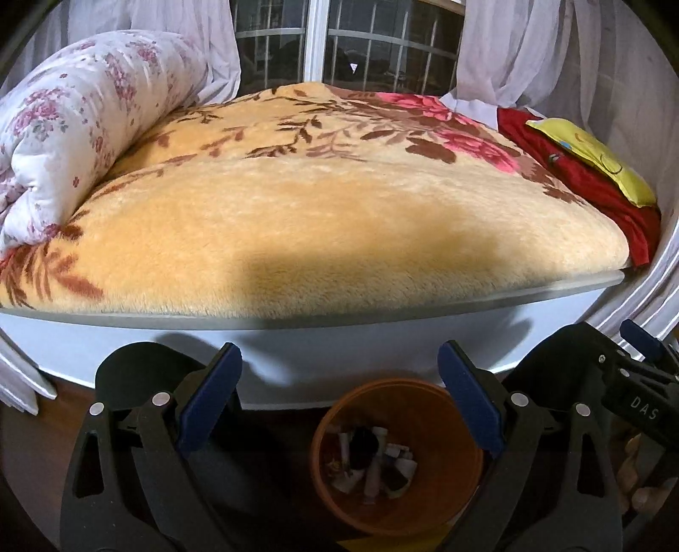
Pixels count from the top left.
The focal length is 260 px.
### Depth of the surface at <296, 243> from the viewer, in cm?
16.8

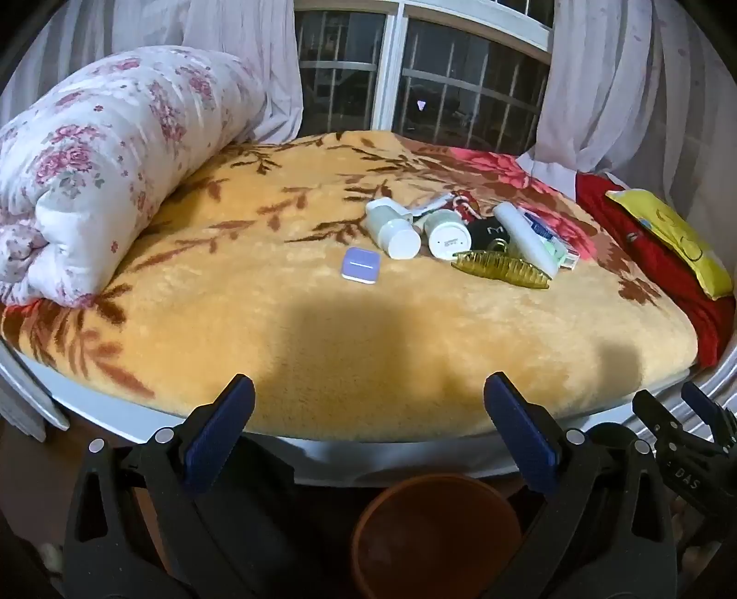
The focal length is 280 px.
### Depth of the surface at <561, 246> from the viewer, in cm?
32.6

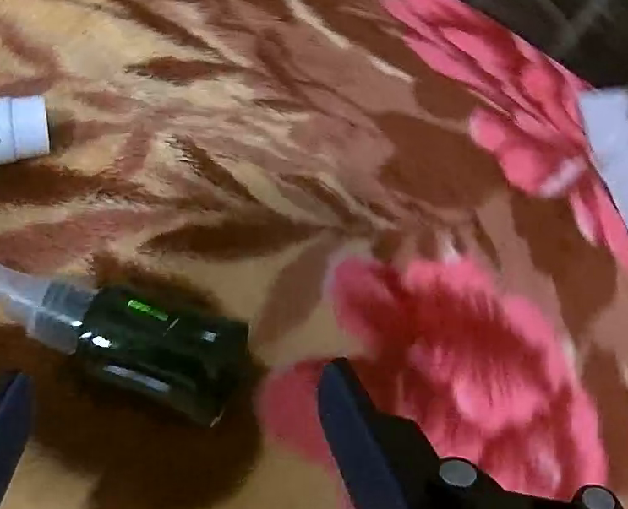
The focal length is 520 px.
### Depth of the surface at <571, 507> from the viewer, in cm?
7.9

